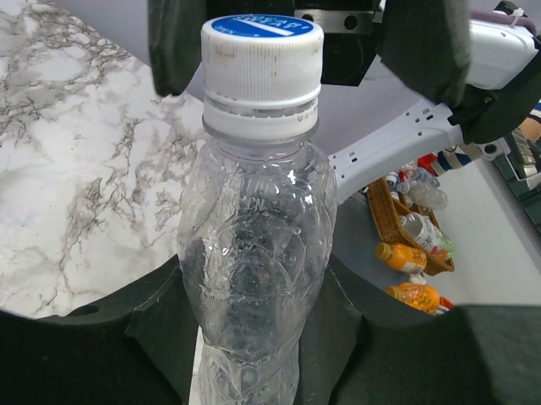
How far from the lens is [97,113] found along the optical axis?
1.601 feet

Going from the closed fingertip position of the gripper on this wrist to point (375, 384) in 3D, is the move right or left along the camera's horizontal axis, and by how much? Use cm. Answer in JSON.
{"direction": "right", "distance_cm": 2.6}

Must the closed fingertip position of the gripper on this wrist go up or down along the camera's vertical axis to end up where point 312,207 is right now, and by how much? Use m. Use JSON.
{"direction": "up", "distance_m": 0.019}

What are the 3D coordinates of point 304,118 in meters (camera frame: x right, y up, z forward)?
(0.008, 0.022, 0.082)

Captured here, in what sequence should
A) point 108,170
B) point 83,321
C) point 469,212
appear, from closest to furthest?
point 83,321 → point 108,170 → point 469,212

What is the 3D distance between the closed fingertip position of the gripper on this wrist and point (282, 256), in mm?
57

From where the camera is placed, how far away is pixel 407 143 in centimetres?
42.0

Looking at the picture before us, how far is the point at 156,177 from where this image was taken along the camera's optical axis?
0.497m

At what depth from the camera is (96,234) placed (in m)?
0.392

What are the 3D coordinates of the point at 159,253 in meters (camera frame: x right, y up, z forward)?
(-0.149, -0.062, 0.434)

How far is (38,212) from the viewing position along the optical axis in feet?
1.190

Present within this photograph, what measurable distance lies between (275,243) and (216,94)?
0.041 metres

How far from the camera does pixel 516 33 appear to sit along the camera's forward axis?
31.5 cm

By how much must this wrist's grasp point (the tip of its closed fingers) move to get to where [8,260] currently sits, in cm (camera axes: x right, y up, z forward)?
(-25.4, -3.4, 17.2)

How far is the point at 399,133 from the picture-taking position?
0.428 metres

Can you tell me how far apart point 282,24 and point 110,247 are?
384 mm

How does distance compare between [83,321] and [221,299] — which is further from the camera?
[221,299]

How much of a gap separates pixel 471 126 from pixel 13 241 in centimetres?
51.6

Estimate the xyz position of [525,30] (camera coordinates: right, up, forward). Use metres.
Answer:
(0.250, 0.175, 0.326)

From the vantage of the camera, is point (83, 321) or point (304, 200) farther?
point (304, 200)

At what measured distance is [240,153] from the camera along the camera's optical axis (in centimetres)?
8.5

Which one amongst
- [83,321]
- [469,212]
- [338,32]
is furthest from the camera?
[469,212]

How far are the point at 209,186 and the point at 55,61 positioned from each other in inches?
21.46

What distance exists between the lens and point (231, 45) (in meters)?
0.070

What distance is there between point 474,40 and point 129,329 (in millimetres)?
359
